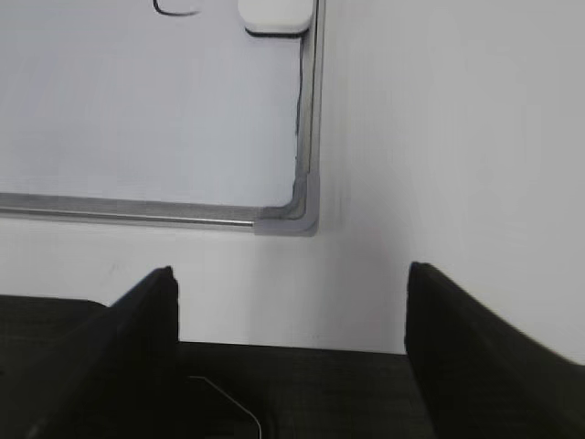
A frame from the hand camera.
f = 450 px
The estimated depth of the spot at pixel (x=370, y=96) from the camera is 14.5 in.
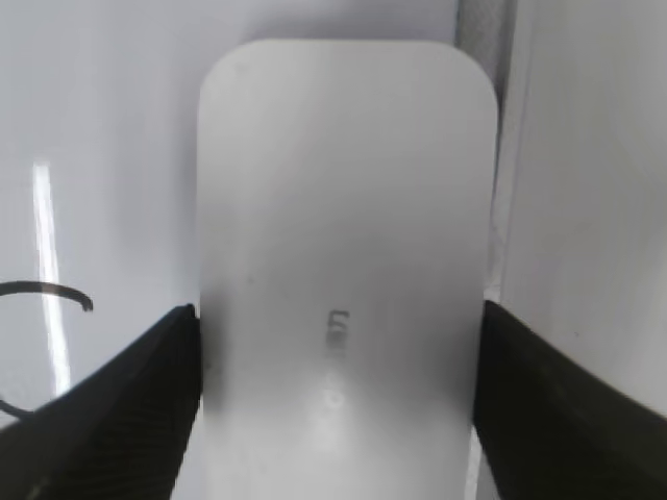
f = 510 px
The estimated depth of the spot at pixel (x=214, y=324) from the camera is 4.2 in.
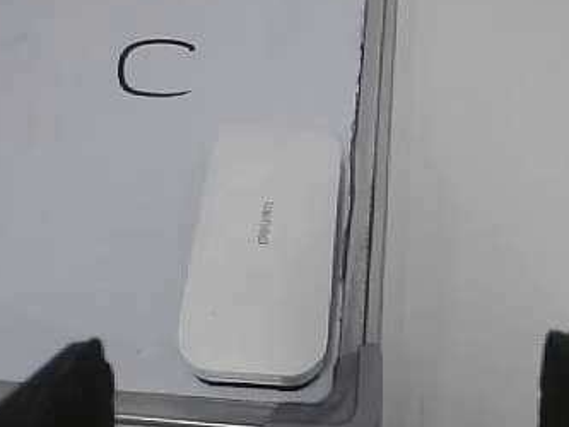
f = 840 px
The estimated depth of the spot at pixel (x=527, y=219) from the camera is 15.9 in.
